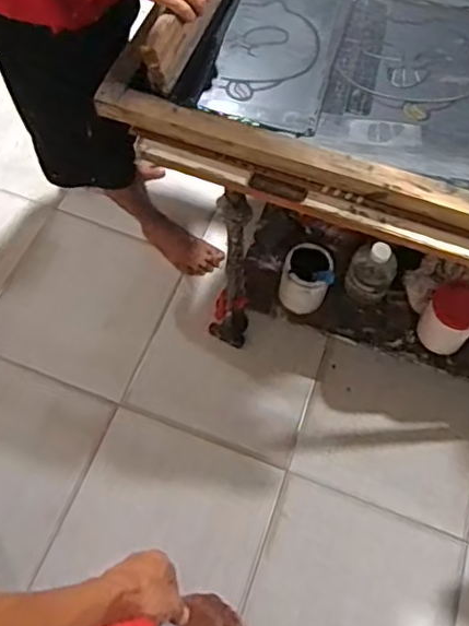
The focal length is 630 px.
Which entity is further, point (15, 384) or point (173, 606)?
point (15, 384)

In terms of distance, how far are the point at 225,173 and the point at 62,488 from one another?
0.863 m

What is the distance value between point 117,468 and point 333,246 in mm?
668

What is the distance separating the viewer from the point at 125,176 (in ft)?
4.512

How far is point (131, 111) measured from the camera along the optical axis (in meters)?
0.896

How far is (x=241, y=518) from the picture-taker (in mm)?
1451

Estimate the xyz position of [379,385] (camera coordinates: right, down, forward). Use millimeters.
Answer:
(349, 155, 1530)

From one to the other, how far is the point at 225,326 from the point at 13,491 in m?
0.559

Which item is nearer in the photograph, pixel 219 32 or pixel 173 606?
pixel 173 606

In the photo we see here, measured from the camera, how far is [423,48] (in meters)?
0.979

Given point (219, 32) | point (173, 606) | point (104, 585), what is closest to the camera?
point (104, 585)

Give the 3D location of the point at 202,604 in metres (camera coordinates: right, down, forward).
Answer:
(-0.051, 0.535, 1.361)

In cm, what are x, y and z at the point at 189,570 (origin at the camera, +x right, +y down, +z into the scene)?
(-8.1, 49.6, 142.0)

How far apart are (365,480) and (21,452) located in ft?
2.444

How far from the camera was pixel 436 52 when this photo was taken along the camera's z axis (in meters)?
0.973

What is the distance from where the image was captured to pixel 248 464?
148.8 centimetres

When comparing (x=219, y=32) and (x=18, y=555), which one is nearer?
(x=219, y=32)

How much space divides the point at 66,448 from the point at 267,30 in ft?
3.249

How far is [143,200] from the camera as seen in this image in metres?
1.533

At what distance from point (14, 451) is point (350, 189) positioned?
1.003m

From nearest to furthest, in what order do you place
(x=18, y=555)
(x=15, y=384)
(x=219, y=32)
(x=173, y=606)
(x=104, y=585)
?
(x=104, y=585) < (x=173, y=606) < (x=219, y=32) < (x=18, y=555) < (x=15, y=384)

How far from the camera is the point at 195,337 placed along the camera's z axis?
157.8 centimetres

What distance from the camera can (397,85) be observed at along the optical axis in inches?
37.31
